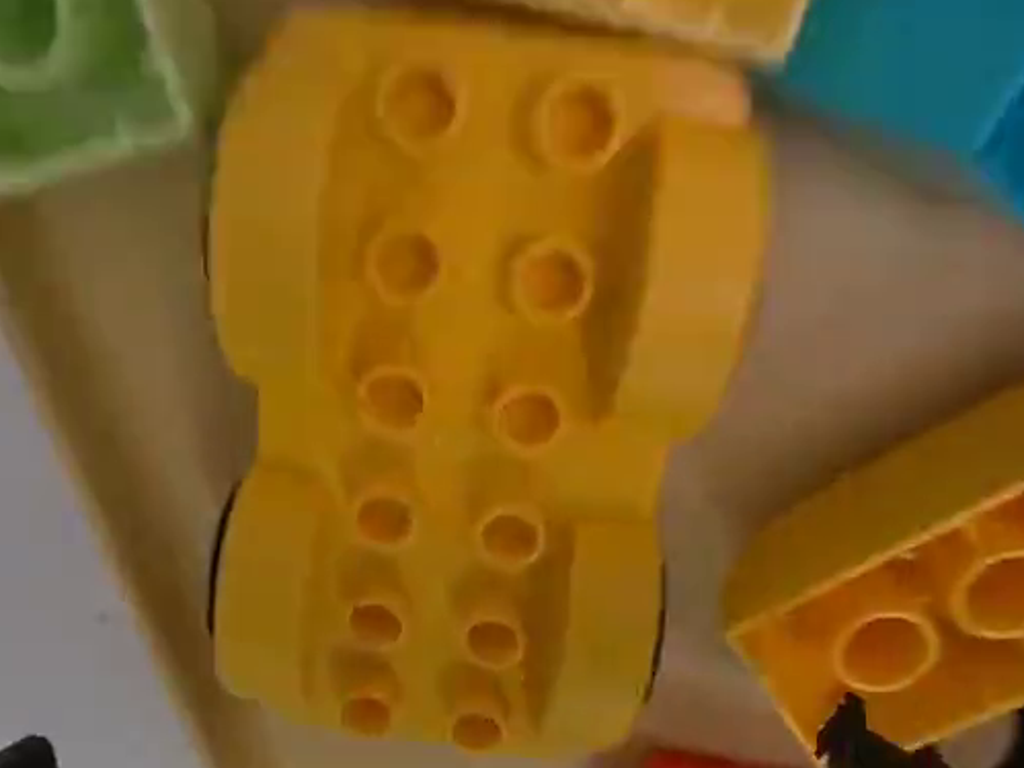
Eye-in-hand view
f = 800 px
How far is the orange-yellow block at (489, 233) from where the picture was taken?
8.9 centimetres from the camera.

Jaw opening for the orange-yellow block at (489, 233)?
5.6 centimetres or so.

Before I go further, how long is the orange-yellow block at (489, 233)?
Probably 9.2 centimetres.

